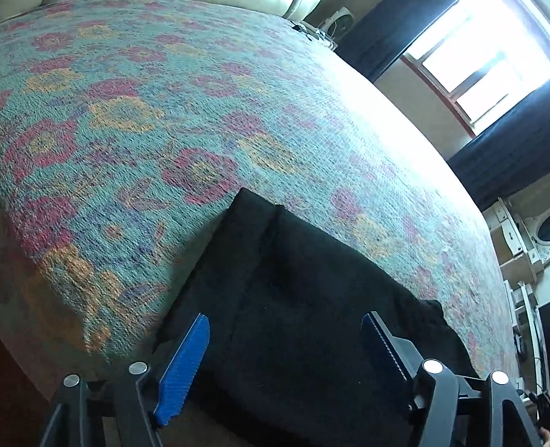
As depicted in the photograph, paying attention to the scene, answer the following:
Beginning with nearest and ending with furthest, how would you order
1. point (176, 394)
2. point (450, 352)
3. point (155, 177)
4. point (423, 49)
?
point (176, 394) → point (155, 177) → point (450, 352) → point (423, 49)

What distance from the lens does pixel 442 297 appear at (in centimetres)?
37.2

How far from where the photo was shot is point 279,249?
8.00 inches

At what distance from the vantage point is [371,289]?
0.772ft

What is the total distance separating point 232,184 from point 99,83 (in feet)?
0.721

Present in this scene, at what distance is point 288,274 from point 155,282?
102 millimetres

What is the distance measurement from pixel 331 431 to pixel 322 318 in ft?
0.315

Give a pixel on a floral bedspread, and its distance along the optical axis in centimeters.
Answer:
(137,117), 22.6 centimeters

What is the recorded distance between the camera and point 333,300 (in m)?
0.210

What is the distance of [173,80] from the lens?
29.2 cm

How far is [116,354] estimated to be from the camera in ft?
0.392

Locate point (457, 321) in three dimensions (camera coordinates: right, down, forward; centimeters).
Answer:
(34.9, 17.9, 37.1)

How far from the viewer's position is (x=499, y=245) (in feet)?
5.826

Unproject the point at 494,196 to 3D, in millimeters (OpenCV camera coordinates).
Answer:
(2544, -394, 2154)

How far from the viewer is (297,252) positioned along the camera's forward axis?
21.0 cm

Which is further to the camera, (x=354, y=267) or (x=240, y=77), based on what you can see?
(x=240, y=77)

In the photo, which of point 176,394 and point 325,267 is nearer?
point 176,394

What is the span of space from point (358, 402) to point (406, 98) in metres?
2.970
